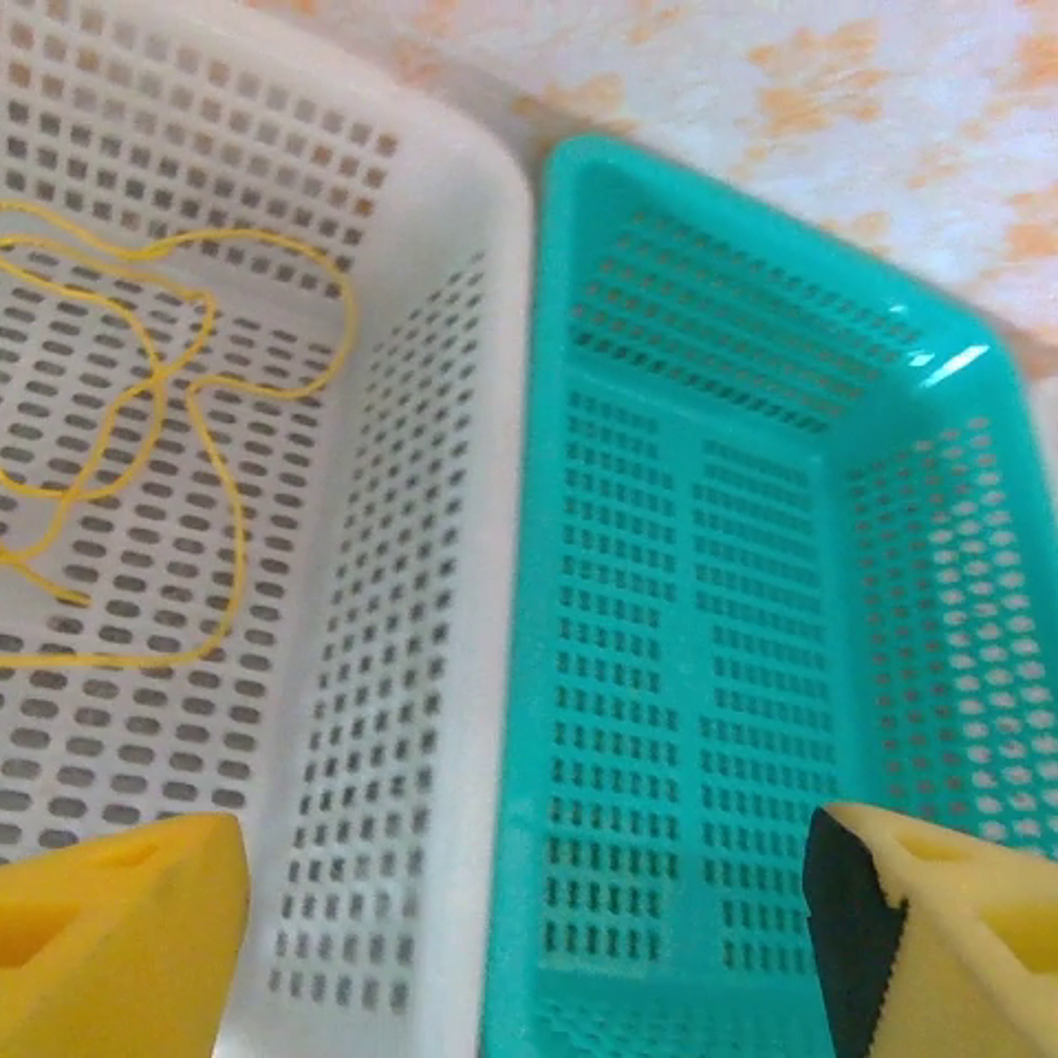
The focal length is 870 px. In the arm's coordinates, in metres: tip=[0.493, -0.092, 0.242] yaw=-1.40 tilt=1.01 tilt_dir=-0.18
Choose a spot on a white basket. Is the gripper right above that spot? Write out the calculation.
White basket: pixel (340, 726)
Where the gripper would land: (197, 933)
Error right in the image ~ 0.030 m
Error up in the image ~ 0.060 m
Image right, in the arm's axes = (cos(yaw), sin(yaw)) = (cos(-1.40), sin(-1.40)) = (0.170, -0.985)
Image up, in the arm's axes = (-sin(yaw), cos(yaw)) = (0.985, 0.170)
Move = error right * image right + error up * image up = 0.030 * (0.170, -0.985) + 0.060 * (0.985, 0.170) = (0.064, -0.019) m
Goal = tip + move = (0.493, -0.092) + (0.064, -0.019) = (0.557, -0.111) m
Length of the move = sqrt(0.064**2 + (-0.019)**2) = 0.067 m
Lined up (within 0.02 m)? 0.067 >= 0.02, so no
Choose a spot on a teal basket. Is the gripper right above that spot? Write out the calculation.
Teal basket: pixel (796, 596)
Where the gripper would land: (197, 933)
Error right in the image ~ 0.269 m
Error up in the image ~ 0.159 m
Image right, in the arm's axes = (cos(yaw), sin(yaw)) = (cos(-1.40), sin(-1.40)) = (0.170, -0.985)
Image up, in the arm's axes = (-sin(yaw), cos(yaw)) = (0.985, 0.170)
Move = error right * image right + error up * image up = 0.269 * (0.170, -0.985) + 0.159 * (0.985, 0.170) = (0.202, -0.238) m
Goal = tip + move = (0.493, -0.092) + (0.202, -0.238) = (0.695, -0.330) m
Length of the move = sqrt(0.202**2 + (-0.238)**2) = 0.312 m
Lined up (within 0.02 m)? 0.312 >= 0.02, so no
